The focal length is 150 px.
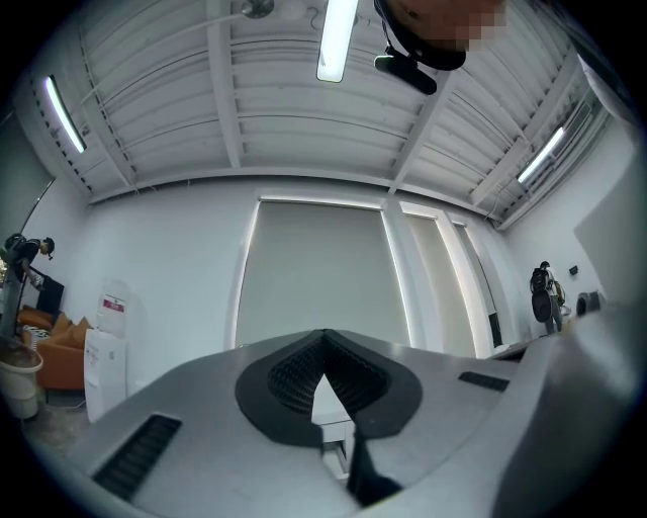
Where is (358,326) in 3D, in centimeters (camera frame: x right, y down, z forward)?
(29.7, 57.5, 121.0)

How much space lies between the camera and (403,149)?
55.94 inches

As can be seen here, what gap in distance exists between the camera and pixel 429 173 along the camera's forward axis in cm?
166.1

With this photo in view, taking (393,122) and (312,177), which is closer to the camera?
(393,122)

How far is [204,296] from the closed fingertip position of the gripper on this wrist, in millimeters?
1286

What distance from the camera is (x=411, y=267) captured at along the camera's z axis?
4.446 feet

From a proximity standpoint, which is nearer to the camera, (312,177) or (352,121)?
(352,121)

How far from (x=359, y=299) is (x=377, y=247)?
63.2 centimetres

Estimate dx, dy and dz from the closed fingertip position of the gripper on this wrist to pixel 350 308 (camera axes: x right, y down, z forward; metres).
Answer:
(0.227, 0.378, 1.164)

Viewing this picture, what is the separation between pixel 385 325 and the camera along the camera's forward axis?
1.24 meters

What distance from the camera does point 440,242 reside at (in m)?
1.80

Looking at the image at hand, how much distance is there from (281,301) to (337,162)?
1629mm

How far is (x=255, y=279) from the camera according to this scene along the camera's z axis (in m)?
1.27

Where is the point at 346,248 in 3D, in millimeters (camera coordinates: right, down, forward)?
(236, -101, 1545)

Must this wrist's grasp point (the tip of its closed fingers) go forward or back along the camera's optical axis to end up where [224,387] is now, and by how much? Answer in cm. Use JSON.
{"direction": "back", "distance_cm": 5.9}

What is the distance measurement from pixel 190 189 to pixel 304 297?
6.387 feet

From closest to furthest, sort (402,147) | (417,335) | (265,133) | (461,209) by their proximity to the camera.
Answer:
(417,335)
(265,133)
(402,147)
(461,209)

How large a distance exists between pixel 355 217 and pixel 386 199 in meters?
0.48

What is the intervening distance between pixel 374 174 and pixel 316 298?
157.6 cm

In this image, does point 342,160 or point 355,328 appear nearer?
point 355,328

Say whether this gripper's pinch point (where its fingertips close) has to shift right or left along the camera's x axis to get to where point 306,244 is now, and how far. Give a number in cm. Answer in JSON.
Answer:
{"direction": "left", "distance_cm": 17.0}

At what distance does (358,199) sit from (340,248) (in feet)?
2.35

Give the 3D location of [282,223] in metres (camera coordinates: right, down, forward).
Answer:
(-0.435, -0.378, 1.586)

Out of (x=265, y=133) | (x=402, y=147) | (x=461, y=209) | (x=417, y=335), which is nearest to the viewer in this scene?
(x=417, y=335)

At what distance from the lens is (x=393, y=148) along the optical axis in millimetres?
1445

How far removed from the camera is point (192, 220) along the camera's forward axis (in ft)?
4.18

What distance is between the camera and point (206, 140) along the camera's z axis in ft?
3.92
